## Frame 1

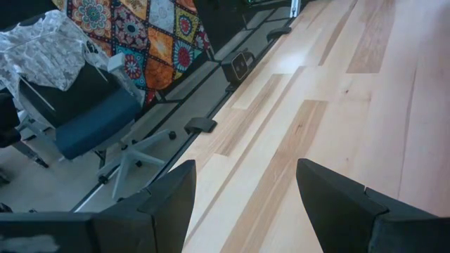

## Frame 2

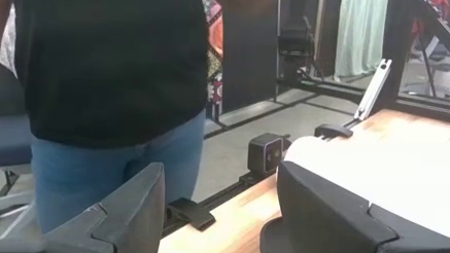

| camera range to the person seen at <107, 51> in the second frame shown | 0.479 m |
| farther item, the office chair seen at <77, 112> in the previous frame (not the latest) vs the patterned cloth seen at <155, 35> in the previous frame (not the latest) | the patterned cloth |
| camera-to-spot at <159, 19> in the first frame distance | 2.311 m |
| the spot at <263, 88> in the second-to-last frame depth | 0.427 m |
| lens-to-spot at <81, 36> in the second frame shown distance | 0.457 m |
